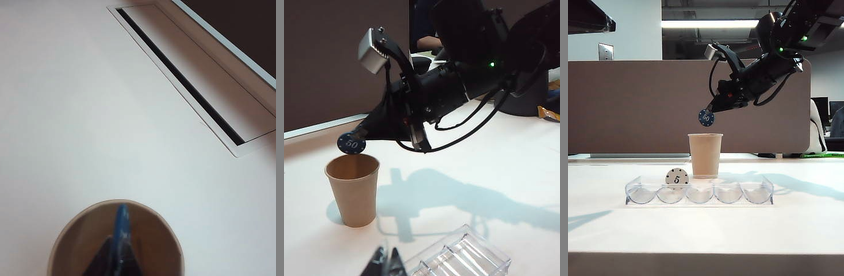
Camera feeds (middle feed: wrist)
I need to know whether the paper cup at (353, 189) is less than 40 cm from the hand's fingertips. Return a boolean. True
